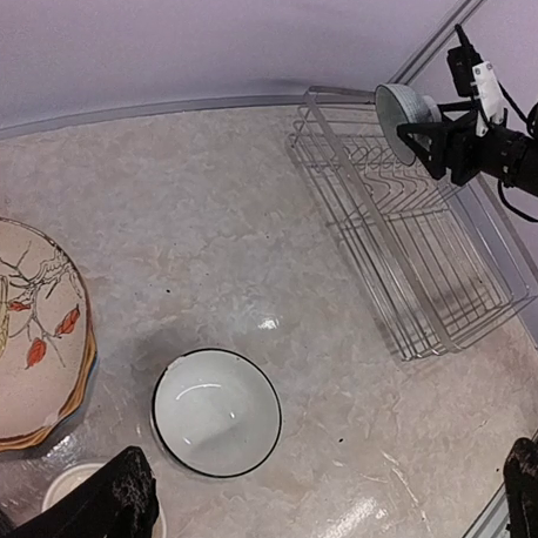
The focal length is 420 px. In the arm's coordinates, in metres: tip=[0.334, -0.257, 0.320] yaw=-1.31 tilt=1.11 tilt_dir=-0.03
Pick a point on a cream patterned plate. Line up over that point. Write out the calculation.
Cream patterned plate: at (19, 335)
Going straight down, the gripper lands at: (155, 486)
Error right in the picture ≈ -0.140 m
Error up in the picture ≈ 0.097 m
Picture right, in the arm's axes = (cos(yaw), sin(yaw)) = (cos(-1.31), sin(-1.31)) = (0.258, -0.966)
Picture up, in the arm's axes = (-sin(yaw), cos(yaw)) = (0.966, 0.258)
Move = error right × picture right + error up × picture up = -0.140 × (0.258, -0.966) + 0.097 × (0.966, 0.258) = (0.058, 0.160) m
Target = tip + move = (0.334, -0.257) + (0.058, 0.160) = (0.392, -0.097) m
Distance to move = √(0.058² + 0.160²) = 0.170 m
Lined up before the move (within 0.02 m)? 0.170 ≥ 0.02, so no
